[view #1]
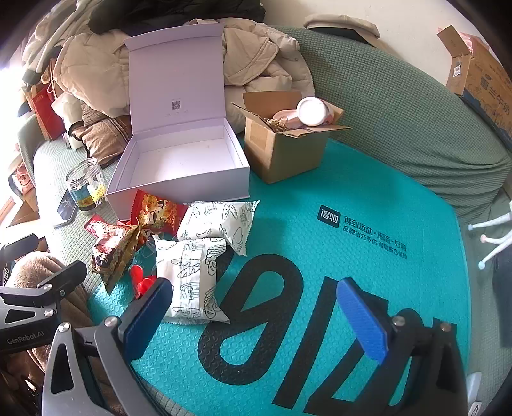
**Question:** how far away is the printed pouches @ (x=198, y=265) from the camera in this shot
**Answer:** That's 7.2 inches.

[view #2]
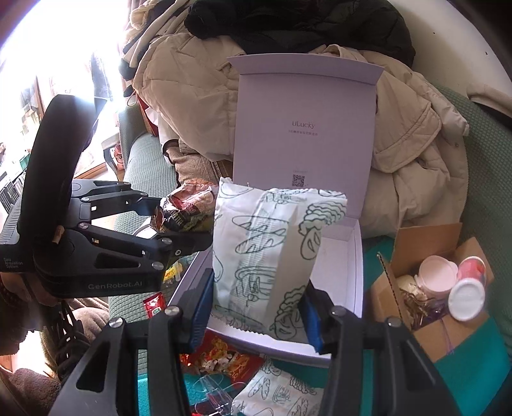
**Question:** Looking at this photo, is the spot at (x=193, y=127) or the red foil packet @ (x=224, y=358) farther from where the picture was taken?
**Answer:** It's the spot at (x=193, y=127).

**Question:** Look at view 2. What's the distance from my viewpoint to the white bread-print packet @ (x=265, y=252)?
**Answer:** The white bread-print packet @ (x=265, y=252) sits about 3.6 inches away.

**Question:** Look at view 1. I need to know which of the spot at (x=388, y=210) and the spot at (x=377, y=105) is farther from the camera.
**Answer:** My answer is the spot at (x=377, y=105).

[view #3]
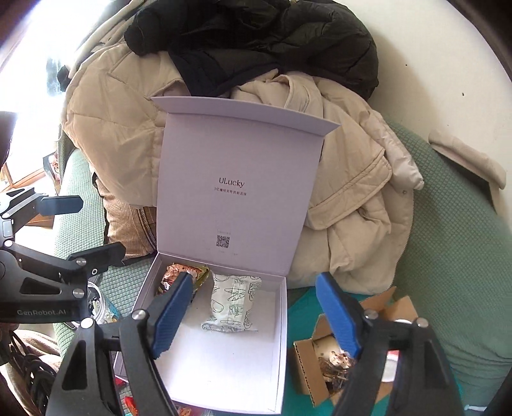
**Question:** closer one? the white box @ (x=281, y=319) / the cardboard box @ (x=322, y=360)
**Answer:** The cardboard box, it seems.

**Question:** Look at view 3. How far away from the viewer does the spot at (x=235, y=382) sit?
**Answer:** Somewhere near 8.5 inches.

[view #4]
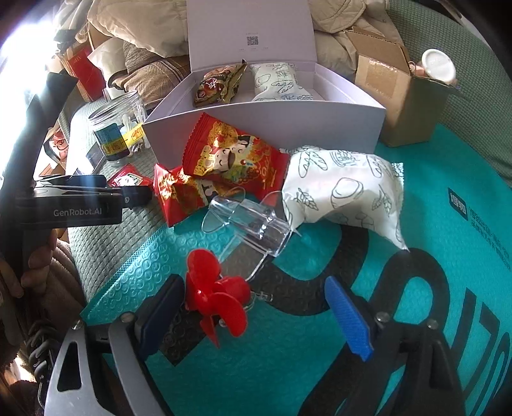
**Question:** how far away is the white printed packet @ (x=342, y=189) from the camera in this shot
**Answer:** Close to 4.0 inches.

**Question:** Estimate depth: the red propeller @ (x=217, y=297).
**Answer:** It's roughly 3.4 inches from the lens.

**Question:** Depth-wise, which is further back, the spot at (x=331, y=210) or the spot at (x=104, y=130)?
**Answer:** It would be the spot at (x=104, y=130).

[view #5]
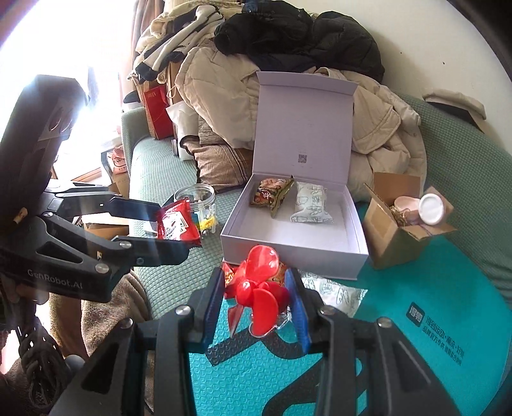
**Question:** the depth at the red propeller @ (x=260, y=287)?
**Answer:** Close to 3.6 inches.

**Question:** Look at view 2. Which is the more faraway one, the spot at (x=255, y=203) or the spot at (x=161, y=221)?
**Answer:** The spot at (x=161, y=221), by depth.

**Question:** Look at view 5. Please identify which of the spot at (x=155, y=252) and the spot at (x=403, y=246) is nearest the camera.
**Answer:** The spot at (x=155, y=252) is closest.

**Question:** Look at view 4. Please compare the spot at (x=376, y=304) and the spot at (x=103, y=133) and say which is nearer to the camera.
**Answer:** The spot at (x=376, y=304), I think.

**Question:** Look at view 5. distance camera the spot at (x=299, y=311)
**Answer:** The camera is 3.2 inches from the spot at (x=299, y=311).

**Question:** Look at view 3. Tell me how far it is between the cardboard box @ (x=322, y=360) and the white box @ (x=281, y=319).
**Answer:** About 3.9 inches, straight-line.

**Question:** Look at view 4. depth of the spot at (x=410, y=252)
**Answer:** I'd estimate 4.7 inches.

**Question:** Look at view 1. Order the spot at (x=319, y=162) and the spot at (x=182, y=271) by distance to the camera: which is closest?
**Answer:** Looks like the spot at (x=182, y=271).

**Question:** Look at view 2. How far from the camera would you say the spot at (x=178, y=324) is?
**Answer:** I'd estimate 2.7 inches.

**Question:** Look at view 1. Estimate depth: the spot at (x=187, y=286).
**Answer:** Depth: 7.0 inches.

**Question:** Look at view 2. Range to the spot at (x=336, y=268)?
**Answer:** It's 11.4 inches away.

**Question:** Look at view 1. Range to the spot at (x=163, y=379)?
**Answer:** It's roughly 5.7 inches from the lens.

